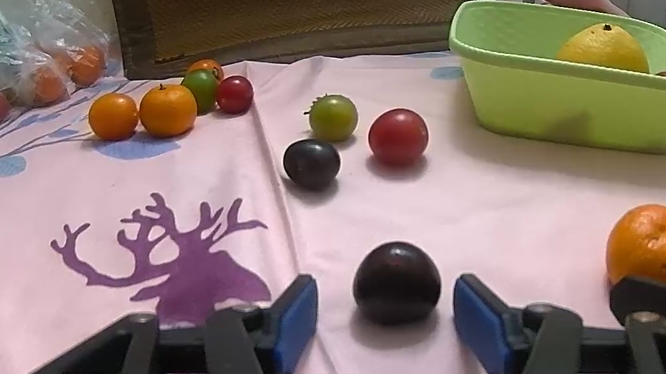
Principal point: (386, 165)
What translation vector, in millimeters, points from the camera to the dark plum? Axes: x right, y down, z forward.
(2, 37, 148)
